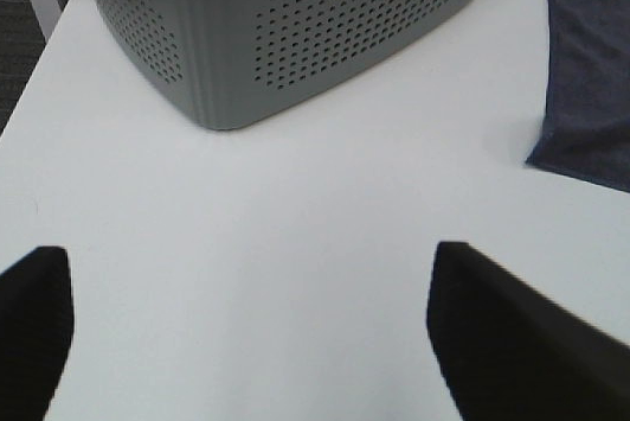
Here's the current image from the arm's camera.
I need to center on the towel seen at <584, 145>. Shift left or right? Right.
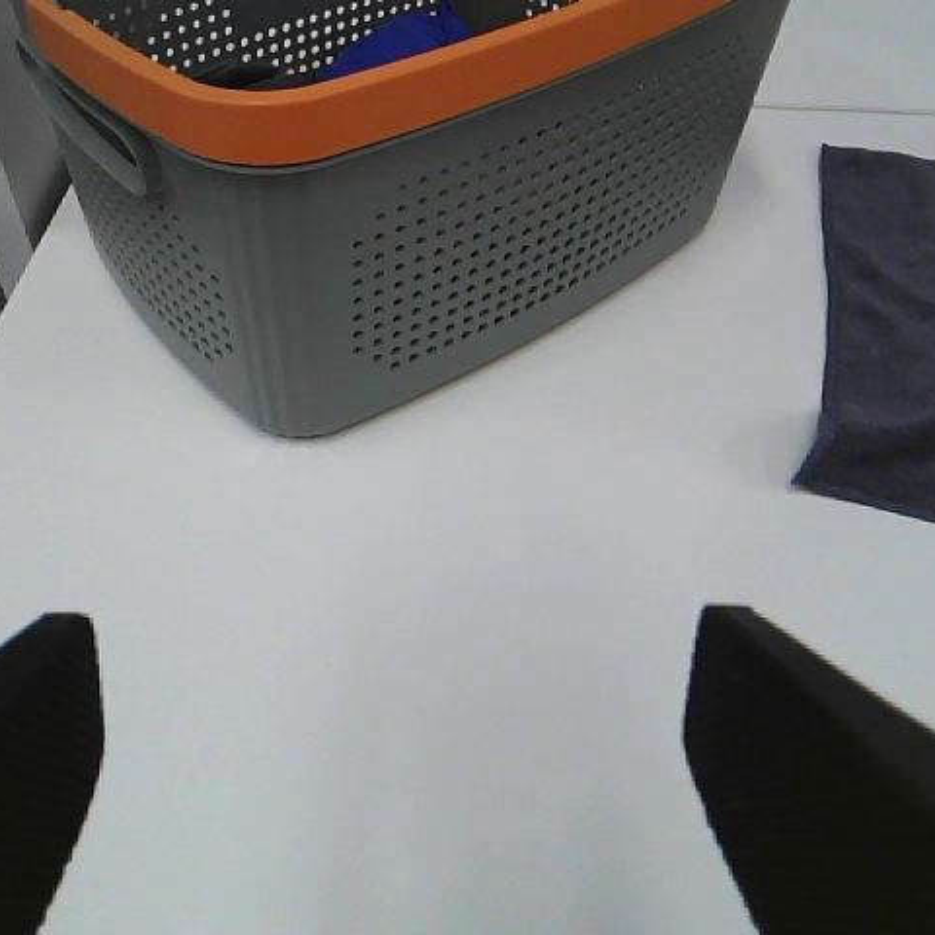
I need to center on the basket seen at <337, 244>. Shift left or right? Left.
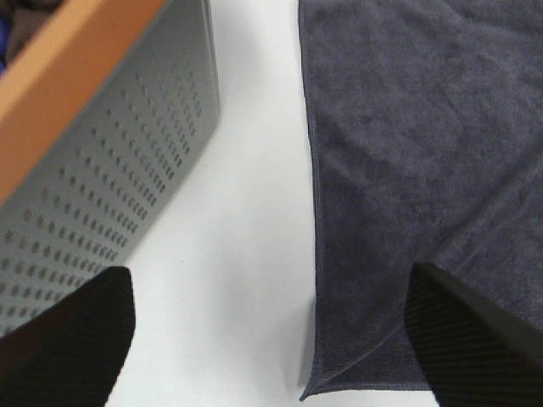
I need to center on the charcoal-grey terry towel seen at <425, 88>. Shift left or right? Right.
